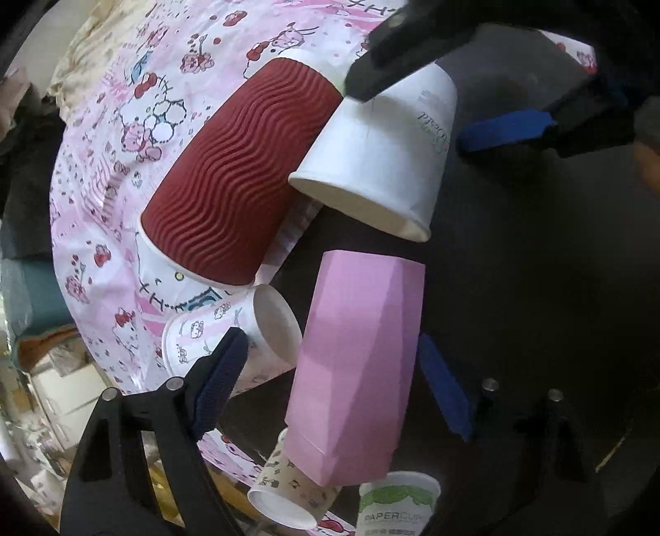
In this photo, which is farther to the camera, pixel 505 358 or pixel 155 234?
pixel 505 358

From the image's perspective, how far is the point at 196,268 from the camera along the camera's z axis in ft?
0.35

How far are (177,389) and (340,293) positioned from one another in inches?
2.93

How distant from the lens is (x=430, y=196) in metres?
0.09

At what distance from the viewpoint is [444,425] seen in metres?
0.14

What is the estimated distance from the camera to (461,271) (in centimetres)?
13.6

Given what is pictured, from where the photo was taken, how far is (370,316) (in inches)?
3.95

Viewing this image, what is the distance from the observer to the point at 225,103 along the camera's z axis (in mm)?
107

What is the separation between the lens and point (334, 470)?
0.09m

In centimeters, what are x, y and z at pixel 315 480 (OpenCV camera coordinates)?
(-0.8, 11.0, 9.5)

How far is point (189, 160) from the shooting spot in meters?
0.10

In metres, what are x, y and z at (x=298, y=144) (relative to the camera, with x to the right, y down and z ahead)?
(-0.016, -0.057, 0.111)

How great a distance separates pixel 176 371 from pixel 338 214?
140 mm

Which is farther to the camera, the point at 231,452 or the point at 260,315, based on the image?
the point at 231,452

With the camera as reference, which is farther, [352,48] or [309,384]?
[352,48]

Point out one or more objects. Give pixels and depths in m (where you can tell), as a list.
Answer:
- red ribbed cup [231,173]: 0.102 m
- cartoon-print cup [216,325]: 0.125 m
- pink cartoon-print cloth [123,165]: 0.201 m
- small patterned cup [288,486]
- pink faceted cup [359,366]: 0.098 m
- white paper cup [384,165]: 0.080 m

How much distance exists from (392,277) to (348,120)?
6.6 centimetres

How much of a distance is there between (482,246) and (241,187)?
0.440ft
